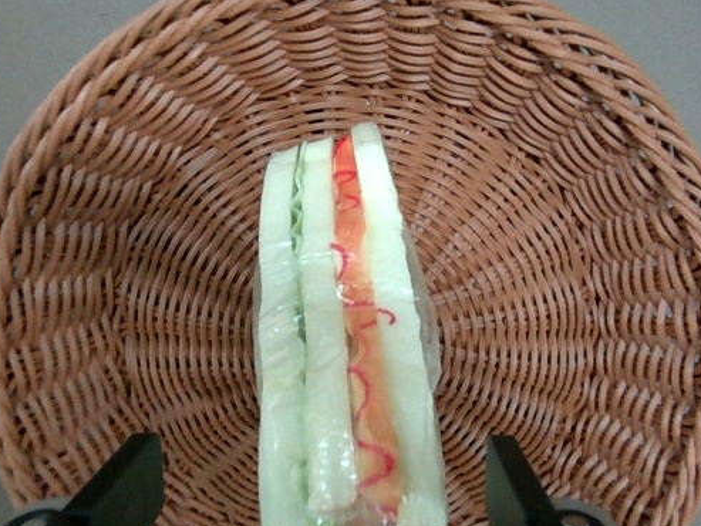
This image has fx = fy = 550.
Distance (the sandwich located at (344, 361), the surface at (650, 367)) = 0.144 meters
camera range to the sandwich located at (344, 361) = 0.151 meters
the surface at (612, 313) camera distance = 0.236 meters
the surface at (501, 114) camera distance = 0.224 meters
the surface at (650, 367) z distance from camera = 0.221 meters
